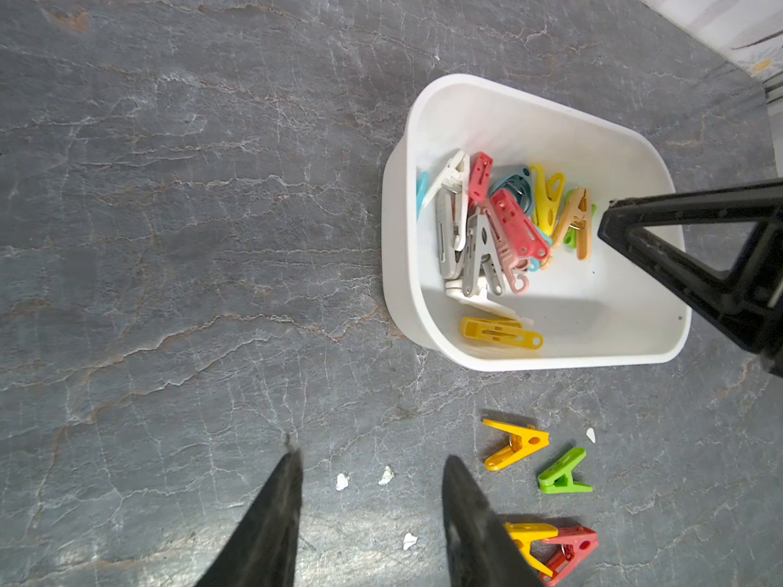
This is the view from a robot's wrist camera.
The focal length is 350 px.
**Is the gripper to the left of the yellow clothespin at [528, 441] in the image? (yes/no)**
Yes

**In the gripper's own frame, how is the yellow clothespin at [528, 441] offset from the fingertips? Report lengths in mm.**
Right 116 mm / down 127 mm / forward 111 mm

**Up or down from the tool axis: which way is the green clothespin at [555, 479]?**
Down

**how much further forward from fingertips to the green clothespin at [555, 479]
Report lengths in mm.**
Around 110 mm

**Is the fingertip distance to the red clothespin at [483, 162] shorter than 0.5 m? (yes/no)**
Yes

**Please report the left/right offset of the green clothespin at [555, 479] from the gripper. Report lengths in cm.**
Right 14.5 cm

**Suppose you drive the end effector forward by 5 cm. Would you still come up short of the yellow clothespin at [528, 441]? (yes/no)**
Yes

